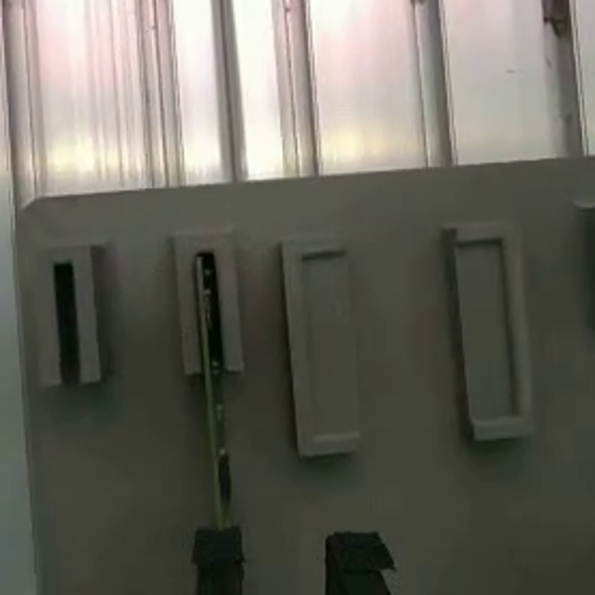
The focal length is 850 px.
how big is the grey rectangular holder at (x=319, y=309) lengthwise around 5.6 centimetres
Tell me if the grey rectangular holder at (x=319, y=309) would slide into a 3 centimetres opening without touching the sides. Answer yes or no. yes
